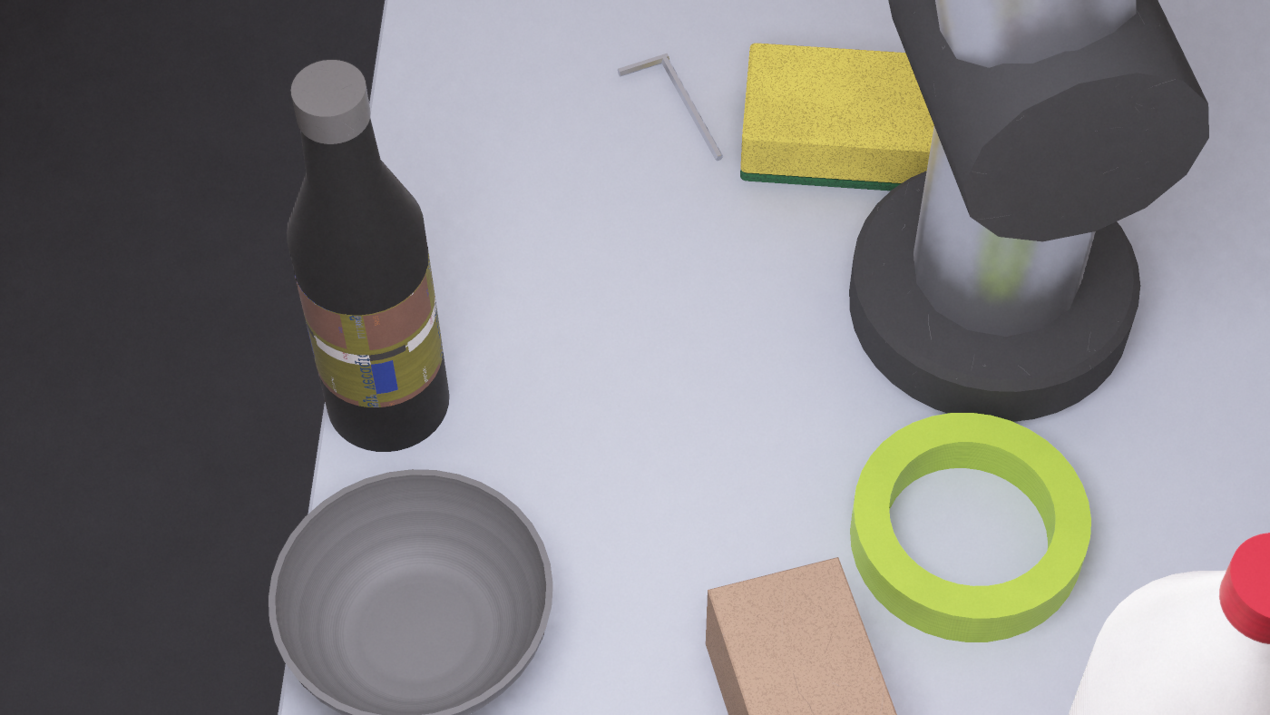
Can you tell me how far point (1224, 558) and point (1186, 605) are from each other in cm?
33.5

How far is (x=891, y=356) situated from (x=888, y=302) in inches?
1.03

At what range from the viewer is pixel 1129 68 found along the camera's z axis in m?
0.862

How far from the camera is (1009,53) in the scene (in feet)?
2.860

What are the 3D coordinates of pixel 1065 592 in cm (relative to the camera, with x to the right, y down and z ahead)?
(19.5, 10.7, 98.5)

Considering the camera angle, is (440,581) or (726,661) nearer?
(726,661)

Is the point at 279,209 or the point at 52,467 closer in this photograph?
the point at 52,467

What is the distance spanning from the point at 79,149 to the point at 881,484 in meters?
1.271

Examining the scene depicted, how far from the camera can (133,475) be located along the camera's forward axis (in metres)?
1.869

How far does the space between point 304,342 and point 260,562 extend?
22.3cm

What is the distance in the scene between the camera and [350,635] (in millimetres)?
986

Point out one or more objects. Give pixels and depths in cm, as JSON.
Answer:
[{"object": "bowl", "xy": [411, 595], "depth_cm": 99.7}]

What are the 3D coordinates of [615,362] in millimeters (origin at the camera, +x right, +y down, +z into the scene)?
(-10, 2, 1073)

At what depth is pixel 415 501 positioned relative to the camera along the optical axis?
39.37 inches

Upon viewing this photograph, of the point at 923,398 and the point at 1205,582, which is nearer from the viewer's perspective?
the point at 1205,582

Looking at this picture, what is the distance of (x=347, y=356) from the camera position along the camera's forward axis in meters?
0.978

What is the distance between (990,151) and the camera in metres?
0.882

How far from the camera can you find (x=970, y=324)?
1035 mm
